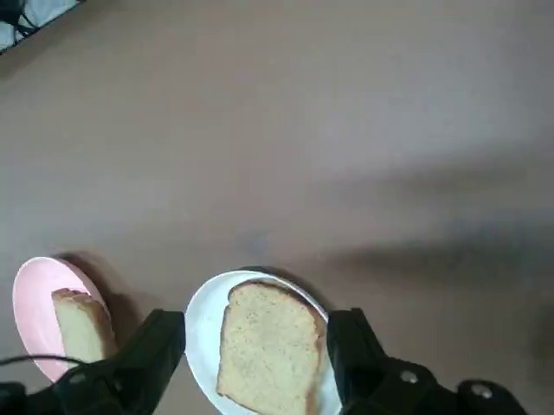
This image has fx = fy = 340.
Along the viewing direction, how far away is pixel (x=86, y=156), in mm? 423
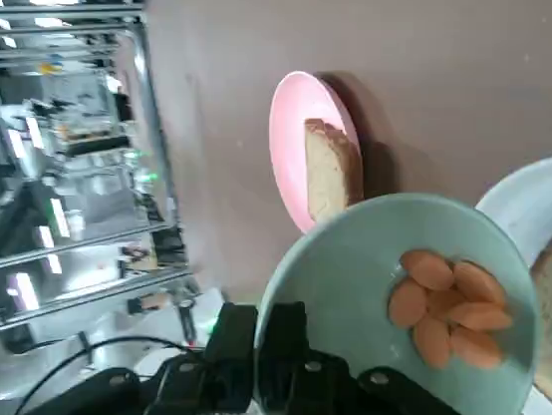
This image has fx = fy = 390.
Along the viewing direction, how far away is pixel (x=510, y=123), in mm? 235
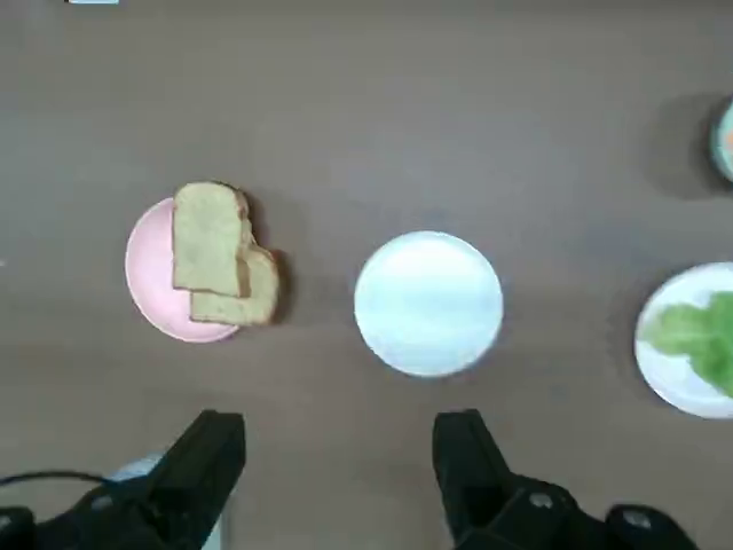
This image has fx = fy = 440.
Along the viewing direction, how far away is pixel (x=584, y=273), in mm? 547
